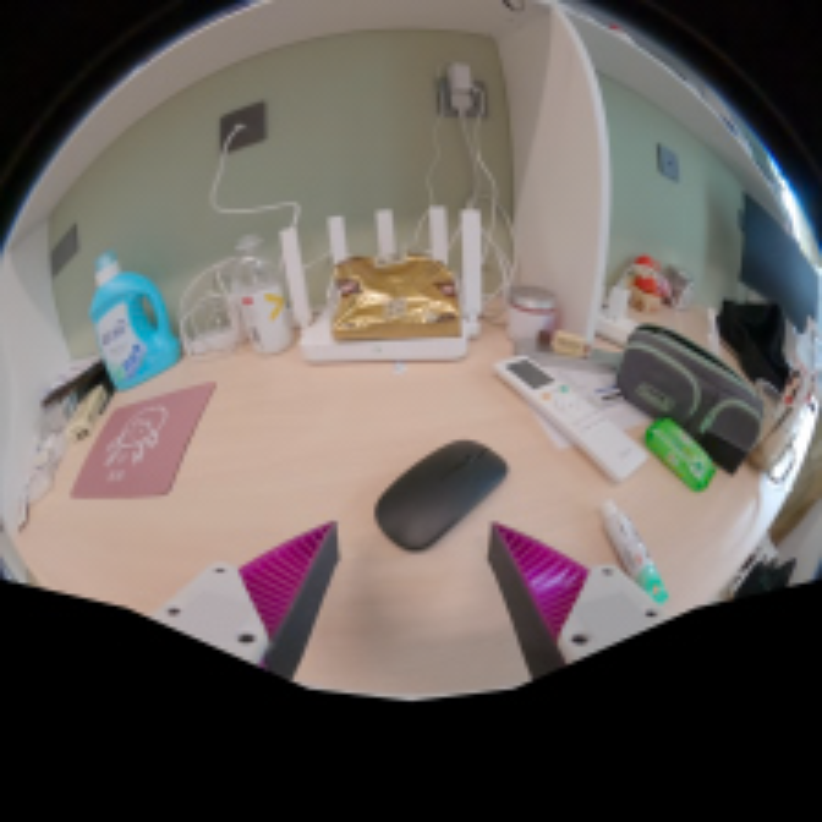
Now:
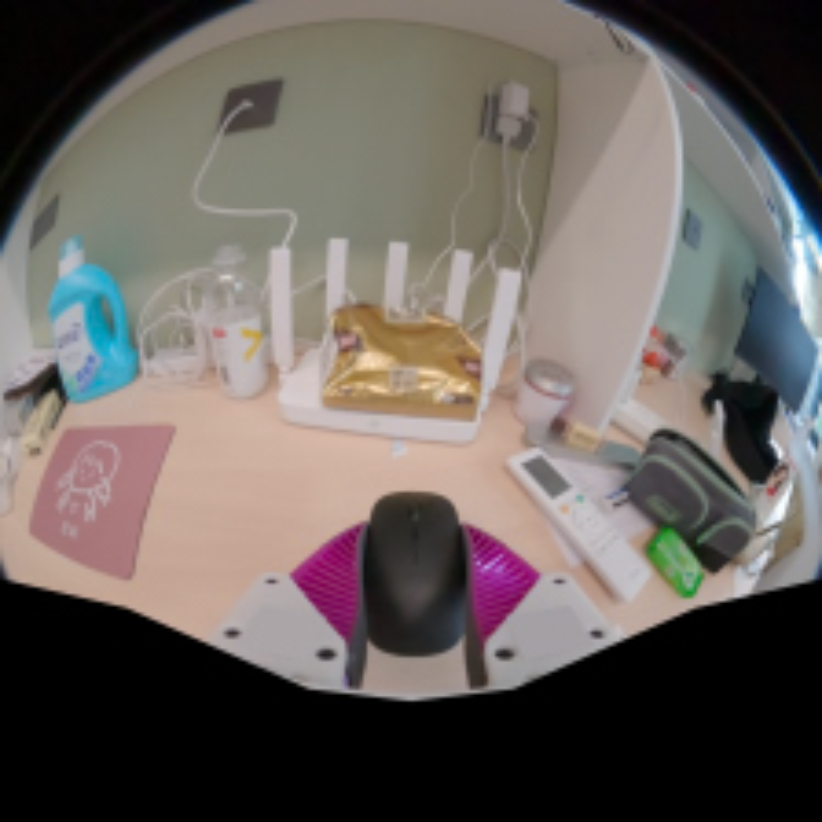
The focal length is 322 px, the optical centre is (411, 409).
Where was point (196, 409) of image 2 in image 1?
[234, 368]
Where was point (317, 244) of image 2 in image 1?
[320, 225]
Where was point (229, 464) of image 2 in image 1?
[261, 397]
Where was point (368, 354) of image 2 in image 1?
[365, 294]
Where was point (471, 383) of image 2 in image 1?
[451, 303]
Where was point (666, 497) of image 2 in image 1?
[653, 383]
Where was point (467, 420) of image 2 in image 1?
[454, 336]
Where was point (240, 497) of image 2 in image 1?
[268, 416]
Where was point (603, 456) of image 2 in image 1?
[592, 361]
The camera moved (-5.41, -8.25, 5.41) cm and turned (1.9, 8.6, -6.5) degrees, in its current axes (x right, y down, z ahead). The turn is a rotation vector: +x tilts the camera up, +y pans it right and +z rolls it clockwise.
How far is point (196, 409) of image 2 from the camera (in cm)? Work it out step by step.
Match in image 1: (234, 368)
Lens distortion: too large to triangulate
Depth ≈ 34.2 cm
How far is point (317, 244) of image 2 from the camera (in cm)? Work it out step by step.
Match in image 1: (320, 225)
Lens distortion: too large to triangulate
Depth ≈ 39.6 cm
